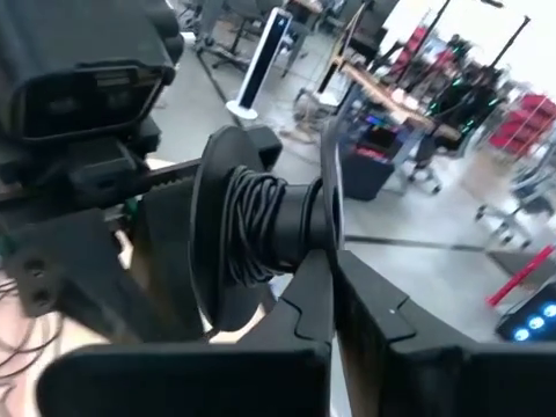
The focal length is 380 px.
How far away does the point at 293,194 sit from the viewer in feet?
0.397

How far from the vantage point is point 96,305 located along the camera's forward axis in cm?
13.3

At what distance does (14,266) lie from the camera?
129 millimetres

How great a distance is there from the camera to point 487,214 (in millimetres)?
4273

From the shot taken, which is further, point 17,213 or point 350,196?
point 350,196

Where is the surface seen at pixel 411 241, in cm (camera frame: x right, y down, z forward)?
(108.4, 26.6, 296.2)

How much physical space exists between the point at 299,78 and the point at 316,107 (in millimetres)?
887

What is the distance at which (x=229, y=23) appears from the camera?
461.1 cm

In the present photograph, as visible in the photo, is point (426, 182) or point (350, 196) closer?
point (350, 196)

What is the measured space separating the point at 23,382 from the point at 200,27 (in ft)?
14.431

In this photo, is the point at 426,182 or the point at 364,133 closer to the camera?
the point at 364,133

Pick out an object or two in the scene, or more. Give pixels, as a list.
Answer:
- black cable spool (258,226)

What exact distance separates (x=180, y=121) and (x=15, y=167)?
2.856 metres

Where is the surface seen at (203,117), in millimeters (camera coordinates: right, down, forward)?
(-608, -748, 3082)

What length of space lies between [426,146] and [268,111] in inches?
62.36

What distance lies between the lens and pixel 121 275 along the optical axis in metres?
0.140

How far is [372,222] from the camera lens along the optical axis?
9.577 ft

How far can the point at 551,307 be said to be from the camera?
87.16 inches
